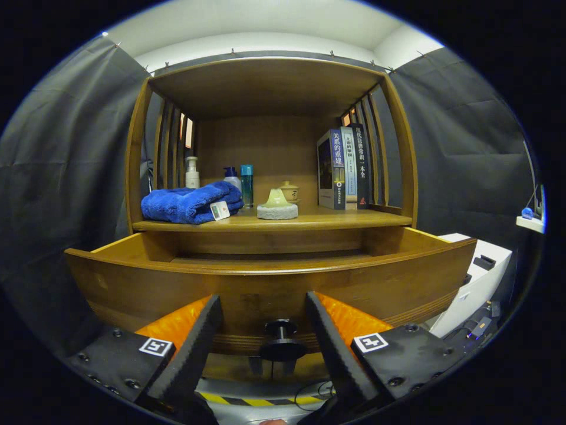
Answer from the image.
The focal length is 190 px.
[request] Report the depth value at the folded blue towel near (191,203). Give it in inches.
[reply] 11.0 in.
[request] From where this photo was taken, how far away is the blue-capped bottle near (232,176)? Give it in inches.
[reply] 22.3 in.
[request] Determine the distance from the blue-capped bottle near (232,176) to the folded blue towel near (191,203). Give it in inches.
[reply] 12.2 in.
[request] I want to know how far the countertop near (329,219) is from the wooden drawer near (164,283). Give it in inches.
[reply] 10.8 in.
